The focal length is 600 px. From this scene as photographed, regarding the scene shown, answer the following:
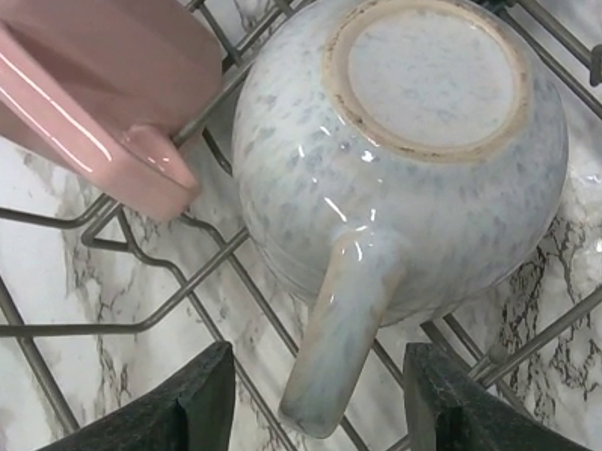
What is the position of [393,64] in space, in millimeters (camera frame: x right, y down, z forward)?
(23, -39, 148)

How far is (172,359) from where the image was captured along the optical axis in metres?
0.303

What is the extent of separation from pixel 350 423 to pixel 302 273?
130 mm

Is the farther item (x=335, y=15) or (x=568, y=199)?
(x=568, y=199)

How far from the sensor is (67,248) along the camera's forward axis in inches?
13.62

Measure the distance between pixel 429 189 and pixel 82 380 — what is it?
0.260m

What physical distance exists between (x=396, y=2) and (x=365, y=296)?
0.077m

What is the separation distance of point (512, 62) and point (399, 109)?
0.034 metres

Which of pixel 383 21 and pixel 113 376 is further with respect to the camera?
pixel 113 376

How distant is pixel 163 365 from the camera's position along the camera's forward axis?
305 mm

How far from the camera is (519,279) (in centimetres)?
23.5

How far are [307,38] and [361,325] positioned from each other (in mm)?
73

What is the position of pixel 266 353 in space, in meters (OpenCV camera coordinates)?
(-0.016, 0.061, 0.280)

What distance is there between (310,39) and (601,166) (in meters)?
0.141

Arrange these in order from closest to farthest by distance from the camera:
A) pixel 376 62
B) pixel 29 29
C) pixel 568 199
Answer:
pixel 376 62
pixel 29 29
pixel 568 199

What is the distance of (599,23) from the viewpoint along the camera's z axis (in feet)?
0.781

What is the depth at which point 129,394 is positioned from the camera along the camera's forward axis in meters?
0.312

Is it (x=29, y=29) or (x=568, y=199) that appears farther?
(x=568, y=199)

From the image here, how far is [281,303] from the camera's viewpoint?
0.282m

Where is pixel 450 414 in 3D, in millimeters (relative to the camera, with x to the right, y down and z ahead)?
(24, 30, 92)

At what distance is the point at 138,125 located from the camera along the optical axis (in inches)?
8.06

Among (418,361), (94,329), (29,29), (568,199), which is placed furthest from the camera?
(94,329)

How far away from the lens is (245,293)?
0.291 m
